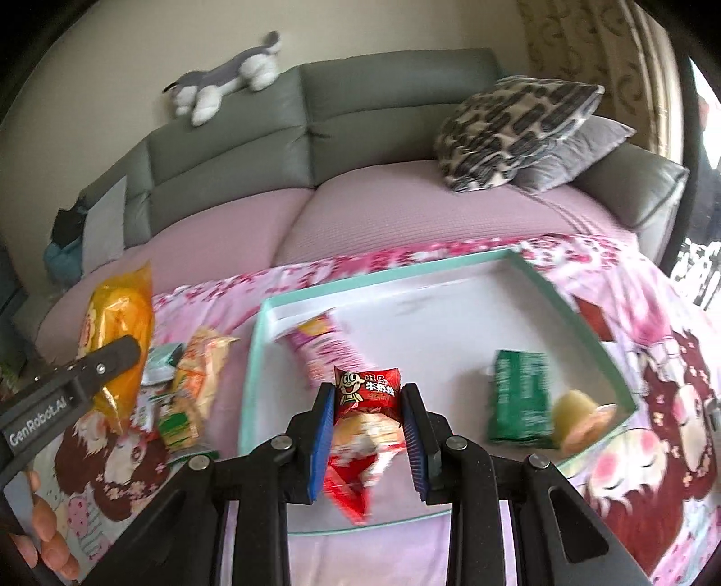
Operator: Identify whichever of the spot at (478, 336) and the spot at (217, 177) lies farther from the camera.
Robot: The farther one is the spot at (217, 177).
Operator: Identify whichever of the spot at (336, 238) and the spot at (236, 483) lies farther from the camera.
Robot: The farther one is the spot at (336, 238).
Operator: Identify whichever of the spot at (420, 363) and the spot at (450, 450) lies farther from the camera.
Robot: The farther one is the spot at (420, 363).
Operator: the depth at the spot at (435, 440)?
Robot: About 78 mm from the camera.
